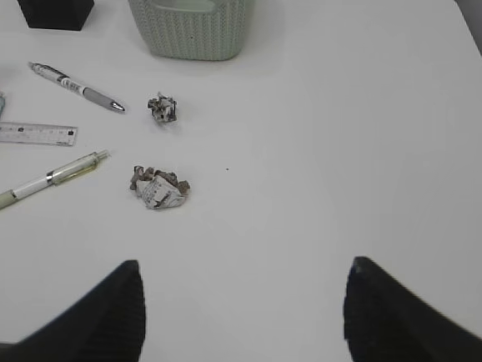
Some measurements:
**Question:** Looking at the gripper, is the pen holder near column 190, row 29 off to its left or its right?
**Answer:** left

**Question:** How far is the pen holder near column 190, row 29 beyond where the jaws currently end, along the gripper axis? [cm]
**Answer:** 41.1 centimeters

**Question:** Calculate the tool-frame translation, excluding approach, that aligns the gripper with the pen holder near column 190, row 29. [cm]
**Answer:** left 5.3 centimeters / up 3.9 centimeters

